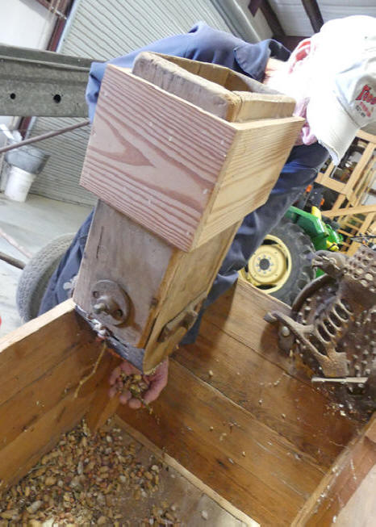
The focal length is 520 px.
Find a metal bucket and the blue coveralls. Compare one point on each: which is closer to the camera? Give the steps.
Metal bucket: at (27, 158), depth ~ 315.3 cm
Blue coveralls: at (255, 220), depth ~ 121.0 cm
Comparison: 121.0 < 315.3
Answer: blue coveralls
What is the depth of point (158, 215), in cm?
72.6
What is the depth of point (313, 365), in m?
1.117
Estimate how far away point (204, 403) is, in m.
1.247
